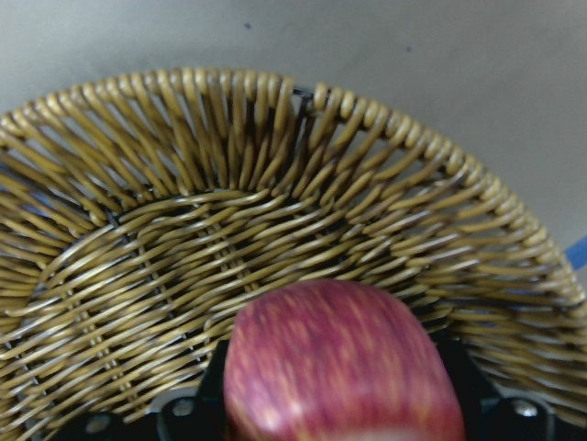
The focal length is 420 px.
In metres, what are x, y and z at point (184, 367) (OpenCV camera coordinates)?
(-0.045, 0.059, 0.169)

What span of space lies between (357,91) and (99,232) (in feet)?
0.359

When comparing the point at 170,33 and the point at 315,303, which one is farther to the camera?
the point at 170,33

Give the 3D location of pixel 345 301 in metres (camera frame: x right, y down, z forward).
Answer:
(0.015, 0.026, 0.132)

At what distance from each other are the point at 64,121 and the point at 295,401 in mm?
114

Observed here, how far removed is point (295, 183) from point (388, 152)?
35mm

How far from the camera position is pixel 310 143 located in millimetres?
142

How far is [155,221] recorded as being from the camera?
159mm

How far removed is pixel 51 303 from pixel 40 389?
0.036 m

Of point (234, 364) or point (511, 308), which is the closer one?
point (234, 364)

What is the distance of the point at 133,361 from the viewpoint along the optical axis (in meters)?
0.168

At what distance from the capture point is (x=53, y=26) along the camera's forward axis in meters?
0.151

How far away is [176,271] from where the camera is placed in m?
0.161

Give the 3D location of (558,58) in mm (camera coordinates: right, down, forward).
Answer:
(95, -59, 155)

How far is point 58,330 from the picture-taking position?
164 mm

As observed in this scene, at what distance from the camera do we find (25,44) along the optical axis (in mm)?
152

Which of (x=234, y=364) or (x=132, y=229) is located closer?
(x=234, y=364)

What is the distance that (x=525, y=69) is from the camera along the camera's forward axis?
6.11 inches

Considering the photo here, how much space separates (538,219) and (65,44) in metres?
0.191

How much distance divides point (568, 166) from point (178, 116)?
0.476 ft

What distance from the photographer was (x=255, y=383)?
0.387ft
